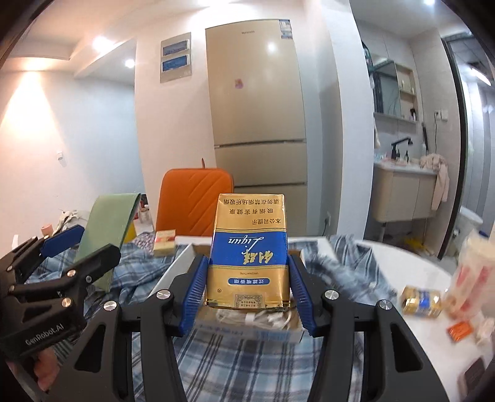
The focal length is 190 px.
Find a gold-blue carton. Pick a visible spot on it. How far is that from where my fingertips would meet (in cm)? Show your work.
Where the fingertips would meet: at (248, 261), depth ≈ 12.9 cm
Gold-blue carton: at (249, 250), depth ≈ 12.1 cm
Ahead = object depth − fingertip depth = 12.1 − 12.9 = -0.8 cm
Right of the fingertips ≈ 0.0 cm
Down from the fingertips ≈ -0.9 cm
Distance = √(ahead² + right² + down²) = √((-0.8)² + 0.0² + (-0.9)²) = 1.2 cm
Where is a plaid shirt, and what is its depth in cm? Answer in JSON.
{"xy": [247, 356], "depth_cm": 19.8}
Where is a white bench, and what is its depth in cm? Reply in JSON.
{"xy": [387, 263], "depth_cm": 32.8}
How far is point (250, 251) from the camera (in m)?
0.121
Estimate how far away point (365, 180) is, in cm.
106.1
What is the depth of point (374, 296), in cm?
23.0
